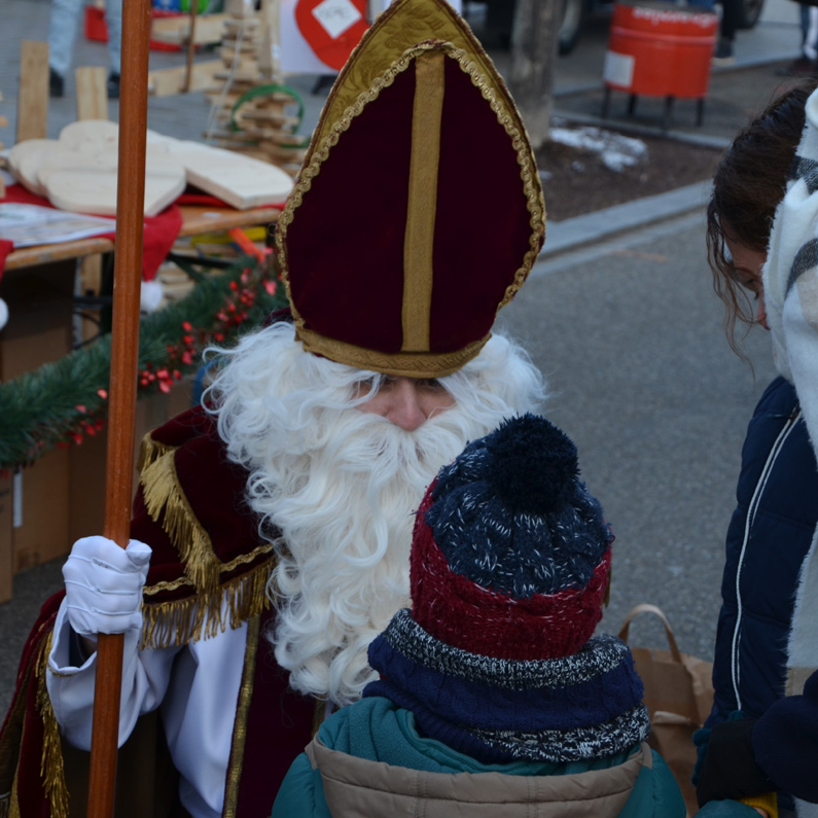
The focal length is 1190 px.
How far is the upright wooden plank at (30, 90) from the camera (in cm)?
418.8
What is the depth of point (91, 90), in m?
4.40
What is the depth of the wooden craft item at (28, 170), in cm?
399.4
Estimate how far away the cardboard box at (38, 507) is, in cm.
356.4
